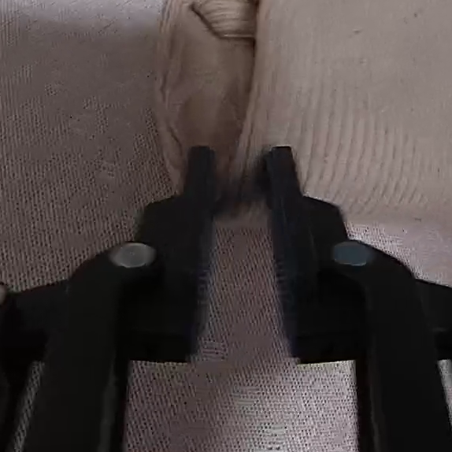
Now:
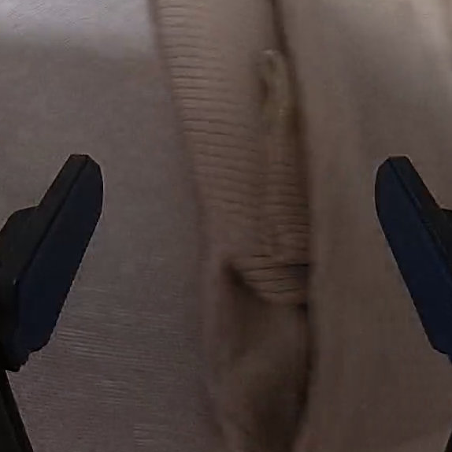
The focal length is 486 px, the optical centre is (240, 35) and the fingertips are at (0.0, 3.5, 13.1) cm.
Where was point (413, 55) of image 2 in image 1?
out of view
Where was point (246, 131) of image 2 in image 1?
out of view
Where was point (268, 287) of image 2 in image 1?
[220, 17]
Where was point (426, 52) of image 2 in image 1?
out of view
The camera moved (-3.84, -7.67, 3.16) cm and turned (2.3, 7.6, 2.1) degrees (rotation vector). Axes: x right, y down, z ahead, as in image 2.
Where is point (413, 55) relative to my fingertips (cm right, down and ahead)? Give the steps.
In image 1: out of view, so can't triangulate
Estimated depth ≈ 24.5 cm
Right of the camera ≈ 9.1 cm
Down from the camera ≈ 1.0 cm
Offset = (right, down, depth) - fingertips = (9.1, 1.0, 24.5) - (0.0, 3.5, 13.1) = (9.1, -2.5, 11.4) cm
Is that point where the fingertips would close? no
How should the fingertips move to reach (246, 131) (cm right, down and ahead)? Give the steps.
In image 1: out of view, so can't triangulate
Estimated depth ≈ 17.0 cm
Right of the camera = (x - centre x) * depth / focal length = (246 - 240) * 17.0 / 486 = 0.2 cm
Down from the camera = (y - centre y) * depth / focal length = (131 - 35) * 17.0 / 486 = 3.4 cm
Offset = (right, down, depth) - fingertips = (0.2, 3.4, 17.0) - (0.0, 3.5, 13.1) = (0.2, -0.1, 3.9) cm
Is that point where the fingertips would close? no
